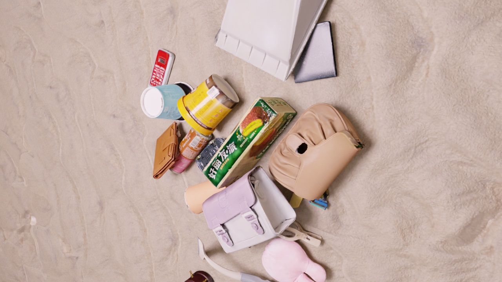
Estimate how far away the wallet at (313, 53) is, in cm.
79.0
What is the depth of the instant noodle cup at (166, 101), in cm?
94.9
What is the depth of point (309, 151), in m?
0.72
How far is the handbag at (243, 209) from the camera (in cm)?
81.5
